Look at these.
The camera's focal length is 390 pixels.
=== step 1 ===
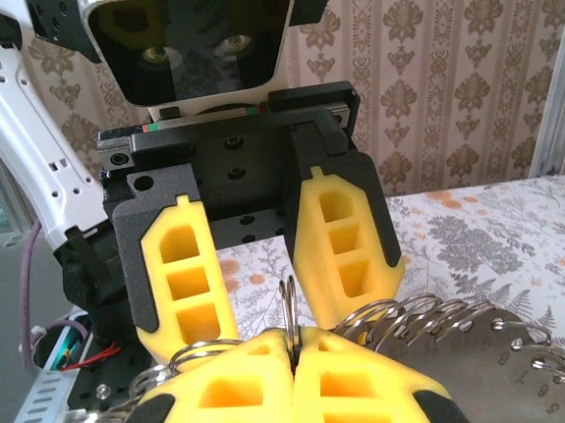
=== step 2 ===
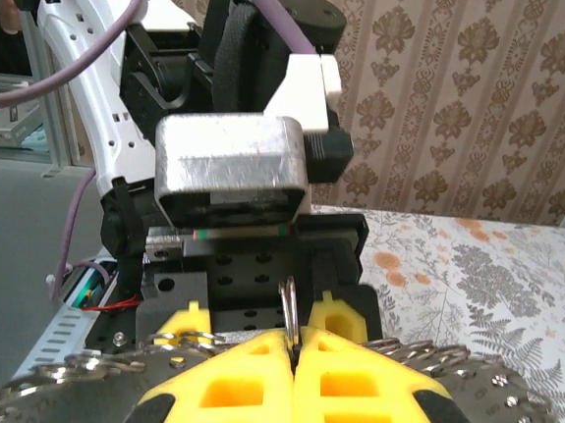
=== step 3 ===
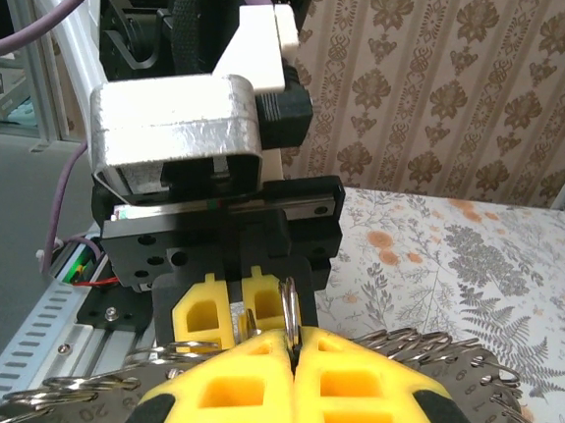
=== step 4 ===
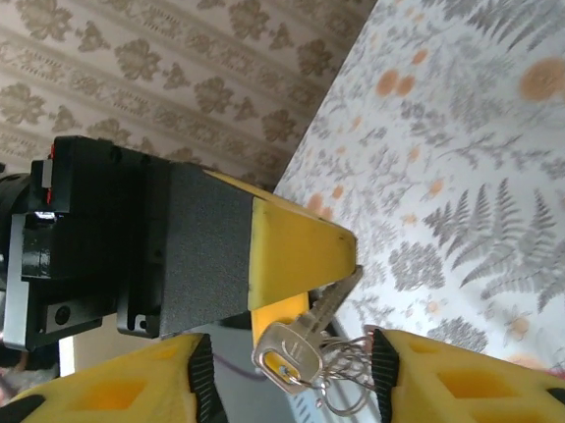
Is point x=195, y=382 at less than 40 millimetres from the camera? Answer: nope
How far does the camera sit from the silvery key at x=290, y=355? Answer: About 136 millimetres from the camera.
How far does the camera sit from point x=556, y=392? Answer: 61 millimetres, roughly.
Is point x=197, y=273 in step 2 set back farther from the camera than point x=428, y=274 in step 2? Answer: nope
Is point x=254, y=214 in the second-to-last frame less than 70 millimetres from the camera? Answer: nope
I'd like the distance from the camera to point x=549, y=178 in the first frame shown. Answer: Close to 702 millimetres.
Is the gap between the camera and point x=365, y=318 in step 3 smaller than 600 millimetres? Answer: yep
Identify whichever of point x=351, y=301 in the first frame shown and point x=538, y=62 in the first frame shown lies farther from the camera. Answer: I think point x=538, y=62 in the first frame shown.
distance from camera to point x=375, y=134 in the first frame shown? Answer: It's about 717 millimetres away.
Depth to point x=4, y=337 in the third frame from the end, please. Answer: It's roughly 394 millimetres from the lens.
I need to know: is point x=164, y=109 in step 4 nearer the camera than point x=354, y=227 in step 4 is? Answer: nope
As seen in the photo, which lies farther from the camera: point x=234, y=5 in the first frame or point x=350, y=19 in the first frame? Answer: Point x=350, y=19 in the first frame, it's more distant.
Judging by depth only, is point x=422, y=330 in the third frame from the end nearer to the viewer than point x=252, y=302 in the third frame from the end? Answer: nope
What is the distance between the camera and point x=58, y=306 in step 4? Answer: 123 millimetres, roughly.
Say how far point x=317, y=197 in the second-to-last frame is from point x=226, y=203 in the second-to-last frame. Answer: That's roughly 38 millimetres.
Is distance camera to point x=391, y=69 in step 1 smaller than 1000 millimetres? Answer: yep
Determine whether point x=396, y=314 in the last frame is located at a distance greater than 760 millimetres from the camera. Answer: nope
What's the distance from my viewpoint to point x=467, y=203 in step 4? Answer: Depth: 354 millimetres.
